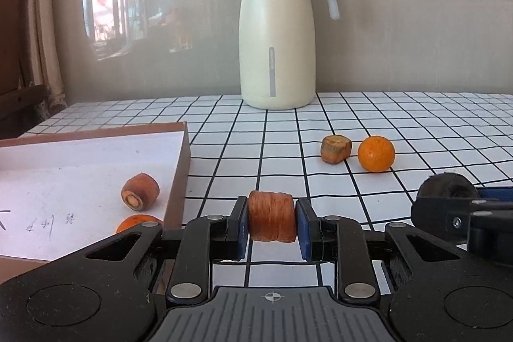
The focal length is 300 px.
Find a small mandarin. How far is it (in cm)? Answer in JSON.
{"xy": [375, 152], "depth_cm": 28.4}
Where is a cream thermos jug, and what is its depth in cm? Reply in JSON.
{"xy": [276, 30], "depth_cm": 44.6}
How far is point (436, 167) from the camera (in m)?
0.29
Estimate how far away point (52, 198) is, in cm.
24.6
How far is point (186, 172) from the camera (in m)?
0.29
